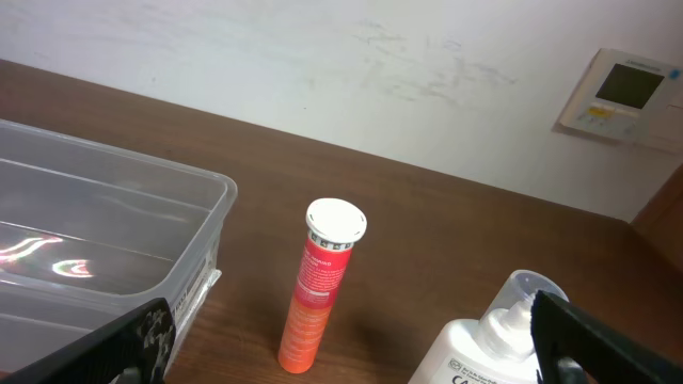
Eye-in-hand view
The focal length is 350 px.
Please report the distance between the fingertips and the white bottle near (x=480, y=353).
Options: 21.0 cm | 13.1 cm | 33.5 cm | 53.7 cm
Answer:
13.1 cm
